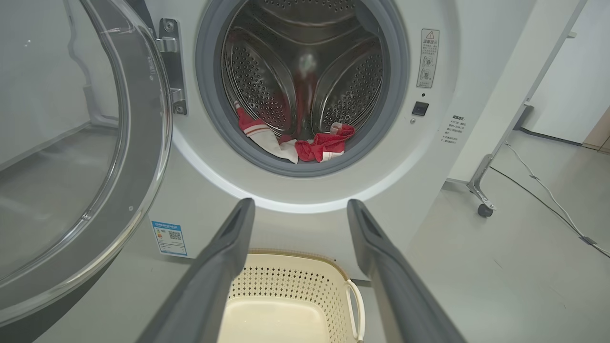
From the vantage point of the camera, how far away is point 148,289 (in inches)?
20.64

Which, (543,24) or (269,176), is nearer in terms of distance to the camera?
(269,176)

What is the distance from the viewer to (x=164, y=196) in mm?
469

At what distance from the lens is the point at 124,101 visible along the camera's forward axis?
0.851ft

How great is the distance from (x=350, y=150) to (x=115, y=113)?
13.35 inches

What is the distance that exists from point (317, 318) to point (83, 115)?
0.546 m

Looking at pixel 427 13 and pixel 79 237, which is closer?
pixel 79 237

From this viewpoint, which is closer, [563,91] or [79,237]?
[79,237]

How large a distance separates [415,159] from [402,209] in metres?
0.110

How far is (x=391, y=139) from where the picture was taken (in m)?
0.407

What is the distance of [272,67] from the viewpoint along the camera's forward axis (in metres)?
0.435

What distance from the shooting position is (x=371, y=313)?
0.564m

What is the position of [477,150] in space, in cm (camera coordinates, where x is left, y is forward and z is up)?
(-78.1, 104.0, 15.0)

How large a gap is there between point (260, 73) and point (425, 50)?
0.283m

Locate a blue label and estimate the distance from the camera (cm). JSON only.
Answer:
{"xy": [168, 238], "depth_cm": 53.4}

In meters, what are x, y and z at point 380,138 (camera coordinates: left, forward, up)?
(-0.130, 0.404, 0.079)

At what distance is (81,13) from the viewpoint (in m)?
0.199

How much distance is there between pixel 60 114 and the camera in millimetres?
208
